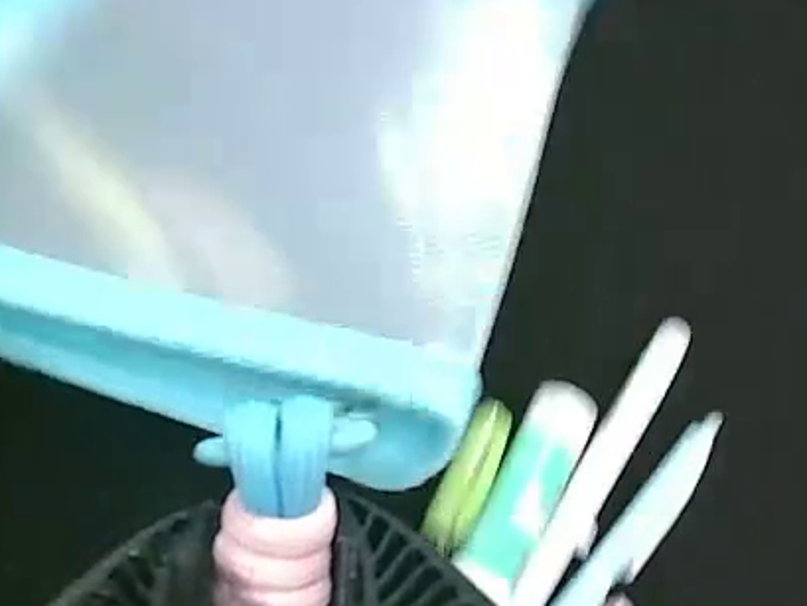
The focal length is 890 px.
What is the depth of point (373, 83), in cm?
26.7
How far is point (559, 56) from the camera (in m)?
0.307
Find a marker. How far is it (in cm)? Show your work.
Pixel: (650, 518)
Endpoints: (616, 523), (654, 552)
Size in pixels = sqrt((654 - 616)^2 + (552 - 523)^2) = 48 px
Actual size: about 1.5 cm
Distance = focal length * actual size / size in pixels = 890 * 1.5 / 48 = 27.8 cm
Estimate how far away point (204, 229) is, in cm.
22.8
